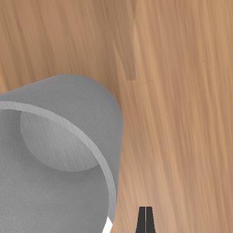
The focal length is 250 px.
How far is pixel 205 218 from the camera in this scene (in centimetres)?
22.8

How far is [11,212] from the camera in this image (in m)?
0.158

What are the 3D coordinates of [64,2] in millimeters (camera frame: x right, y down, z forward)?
(-38, -84, 187)

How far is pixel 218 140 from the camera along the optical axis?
0.208 meters

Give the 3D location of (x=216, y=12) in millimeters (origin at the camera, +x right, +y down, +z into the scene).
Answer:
(77, -80, 181)

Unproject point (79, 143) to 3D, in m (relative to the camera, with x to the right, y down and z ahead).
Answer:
(-0.029, 0.022, 0.211)

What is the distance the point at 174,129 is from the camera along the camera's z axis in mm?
207

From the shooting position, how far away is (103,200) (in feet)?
0.471

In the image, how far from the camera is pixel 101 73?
0.652 ft

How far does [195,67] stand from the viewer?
19.3 cm

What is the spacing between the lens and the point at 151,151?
0.700ft

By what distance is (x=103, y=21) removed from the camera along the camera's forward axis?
188mm
